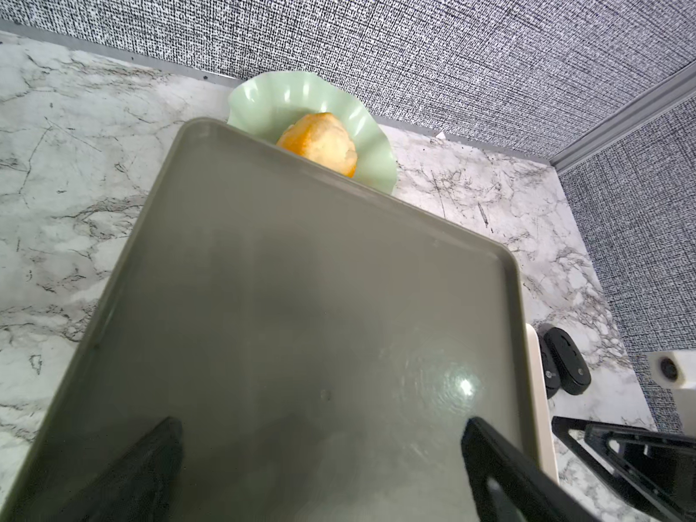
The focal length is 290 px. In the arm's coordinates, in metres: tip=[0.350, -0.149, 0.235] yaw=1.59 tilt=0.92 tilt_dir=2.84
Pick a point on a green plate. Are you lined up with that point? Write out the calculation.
Green plate: at (278, 96)
Going straight down, the gripper lands at: (285, 420)
Offset right in the image ≈ 0.017 m, after correcting for the viewing angle (in raw pixels, the point is left of the landing spot)
Offset up in the image ≈ 0.338 m
Image right, in the arm's axes = (cos(yaw), sin(yaw)) = (cos(1.59), sin(1.59)) = (-0.019, 1.000)
Image up, in the arm's axes = (-sin(yaw), cos(yaw)) = (-1.000, -0.019)
Move = offset right × image right + offset up × image up = 0.017 × (-0.019, 1.000) + 0.338 × (-1.000, -0.019) = (-0.338, 0.011) m
Target = tip + move = (0.350, -0.149) + (-0.338, 0.011) = (0.012, -0.138) m
Length of the move = √((-0.338)² + 0.011²) = 0.338 m
Lined up (within 0.02 m)? 0.338 ≥ 0.02, so no
